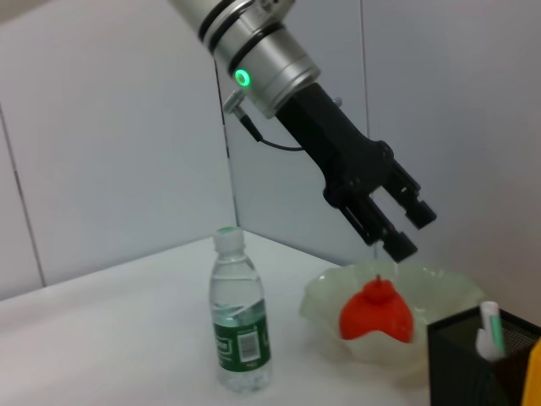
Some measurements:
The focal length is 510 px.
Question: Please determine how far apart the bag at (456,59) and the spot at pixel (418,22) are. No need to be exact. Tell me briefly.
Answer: I'd need a view that shows the bag, and this one doesn't.

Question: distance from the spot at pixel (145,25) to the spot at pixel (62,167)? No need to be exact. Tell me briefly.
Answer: About 301 millimetres apart.

